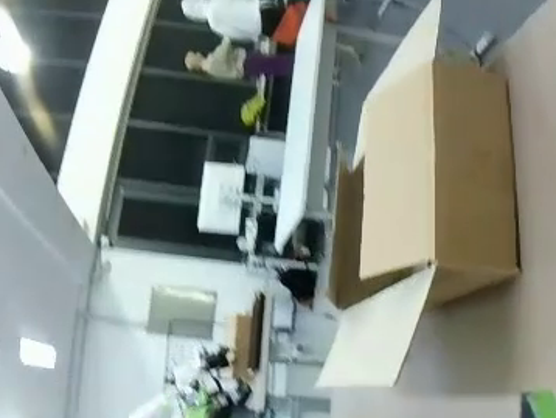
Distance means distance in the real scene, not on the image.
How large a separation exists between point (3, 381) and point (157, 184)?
110.00 inches

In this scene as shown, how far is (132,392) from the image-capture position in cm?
517.2

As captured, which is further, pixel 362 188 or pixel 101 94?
pixel 101 94

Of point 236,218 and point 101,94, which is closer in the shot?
point 236,218

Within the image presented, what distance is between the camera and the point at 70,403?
191.42 inches

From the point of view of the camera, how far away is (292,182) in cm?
215.6

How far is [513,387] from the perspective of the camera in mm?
530

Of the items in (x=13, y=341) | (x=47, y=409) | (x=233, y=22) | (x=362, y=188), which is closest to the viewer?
(x=362, y=188)

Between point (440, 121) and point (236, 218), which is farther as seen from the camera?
point (236, 218)

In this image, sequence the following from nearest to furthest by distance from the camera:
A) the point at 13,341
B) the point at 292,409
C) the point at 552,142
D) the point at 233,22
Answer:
1. the point at 552,142
2. the point at 292,409
3. the point at 13,341
4. the point at 233,22

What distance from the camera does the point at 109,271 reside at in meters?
5.45

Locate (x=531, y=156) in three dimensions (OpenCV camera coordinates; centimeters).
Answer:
(27.2, -6.0, 56.4)

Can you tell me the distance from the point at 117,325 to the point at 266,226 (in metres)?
1.96

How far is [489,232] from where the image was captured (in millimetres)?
559

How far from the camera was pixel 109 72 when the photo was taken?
5517 millimetres

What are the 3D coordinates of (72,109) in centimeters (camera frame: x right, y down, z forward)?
(-204.4, -99.2, 528.8)

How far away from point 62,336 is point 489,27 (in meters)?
4.12

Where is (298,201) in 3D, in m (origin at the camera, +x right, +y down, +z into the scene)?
(0.073, -0.028, 1.979)

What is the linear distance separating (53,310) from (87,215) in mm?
1146

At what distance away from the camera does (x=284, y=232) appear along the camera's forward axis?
7.006 ft

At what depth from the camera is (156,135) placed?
19.051ft

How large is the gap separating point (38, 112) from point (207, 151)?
1803 millimetres

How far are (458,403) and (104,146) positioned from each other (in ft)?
17.01
